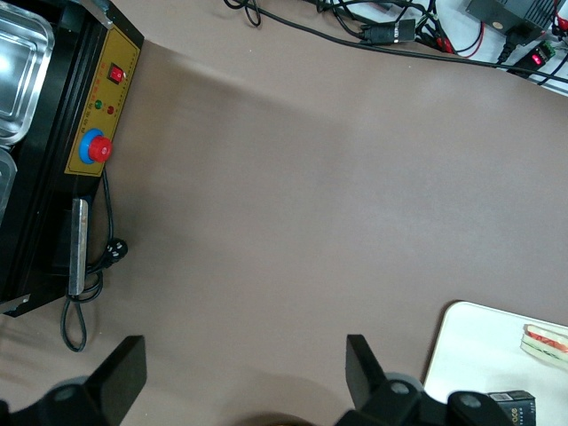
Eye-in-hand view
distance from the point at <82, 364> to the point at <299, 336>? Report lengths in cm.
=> 38 cm
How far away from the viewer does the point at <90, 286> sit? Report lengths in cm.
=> 57 cm
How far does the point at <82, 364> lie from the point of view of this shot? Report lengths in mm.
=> 598 mm
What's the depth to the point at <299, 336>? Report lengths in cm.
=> 60 cm
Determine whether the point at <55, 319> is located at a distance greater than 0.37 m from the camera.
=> yes
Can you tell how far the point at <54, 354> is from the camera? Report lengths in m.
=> 0.59 m
